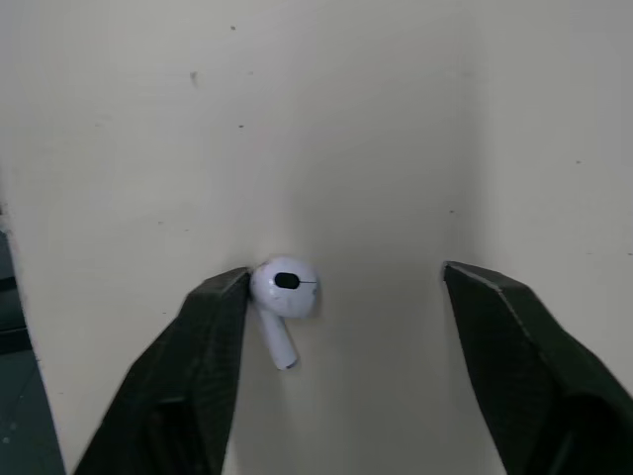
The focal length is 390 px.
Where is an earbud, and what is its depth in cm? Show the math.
Position in the image: (284, 288)
Edge pixels: (267, 344), (292, 257)
Size in the image = √((292 - 267)² + (344 - 257)²) = 91 px
True size ≈ 2.4 cm
Distance = focal length × true size / size in the image = 390 × 2.4 / 91 = 10.3 cm
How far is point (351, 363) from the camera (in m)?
0.107
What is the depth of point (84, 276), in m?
0.099
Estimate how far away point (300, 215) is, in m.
0.100
